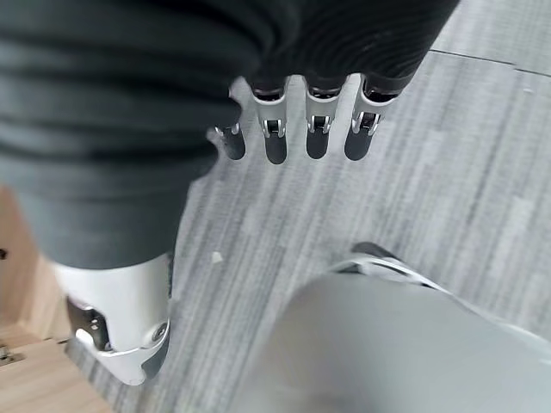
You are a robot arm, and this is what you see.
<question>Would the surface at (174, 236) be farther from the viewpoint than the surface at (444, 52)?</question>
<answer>no</answer>
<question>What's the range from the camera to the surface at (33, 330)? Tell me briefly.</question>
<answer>That's 0.688 meters.</answer>
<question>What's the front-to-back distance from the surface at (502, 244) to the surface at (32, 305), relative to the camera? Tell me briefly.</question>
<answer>0.168 meters, approximately.</answer>
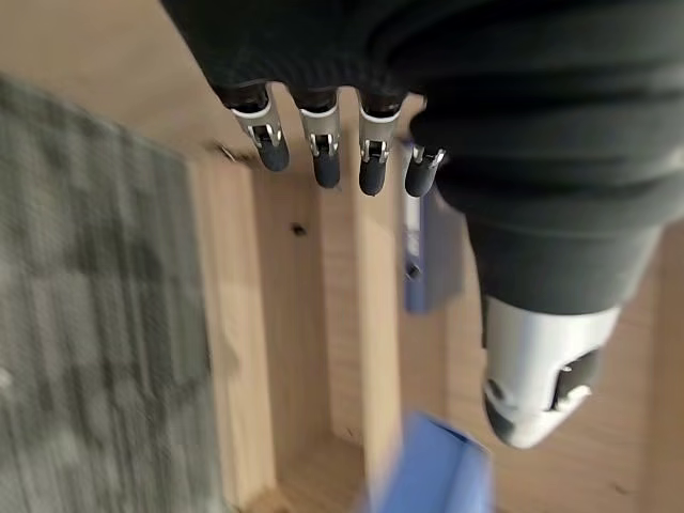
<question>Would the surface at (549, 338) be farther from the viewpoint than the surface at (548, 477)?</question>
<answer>no</answer>
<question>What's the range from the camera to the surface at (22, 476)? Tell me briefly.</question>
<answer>That's 0.506 meters.</answer>
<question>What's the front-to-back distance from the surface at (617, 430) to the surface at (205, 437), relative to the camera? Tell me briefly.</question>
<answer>0.146 meters, approximately.</answer>
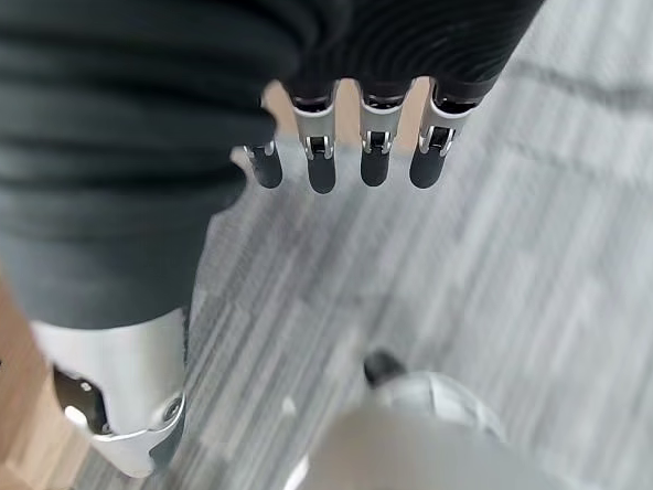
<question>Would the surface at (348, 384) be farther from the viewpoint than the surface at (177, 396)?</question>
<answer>yes</answer>
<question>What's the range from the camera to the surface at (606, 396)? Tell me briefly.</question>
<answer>That's 0.553 meters.</answer>
